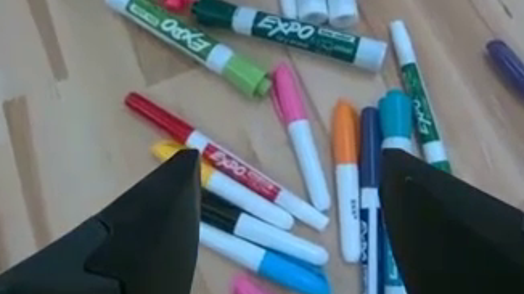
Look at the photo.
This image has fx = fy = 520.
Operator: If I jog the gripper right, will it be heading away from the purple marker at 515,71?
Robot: No
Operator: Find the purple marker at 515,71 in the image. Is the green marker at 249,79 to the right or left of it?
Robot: Left
